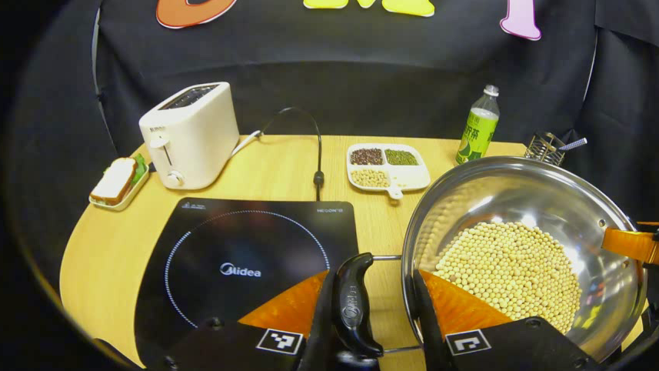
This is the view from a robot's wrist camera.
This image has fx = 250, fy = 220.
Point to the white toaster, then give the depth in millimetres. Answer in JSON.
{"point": [188, 134], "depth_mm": 337}
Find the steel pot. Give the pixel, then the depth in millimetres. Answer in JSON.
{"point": [507, 195], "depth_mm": 215}
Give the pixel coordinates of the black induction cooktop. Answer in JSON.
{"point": [238, 257]}
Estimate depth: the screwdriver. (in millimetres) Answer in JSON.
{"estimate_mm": null}
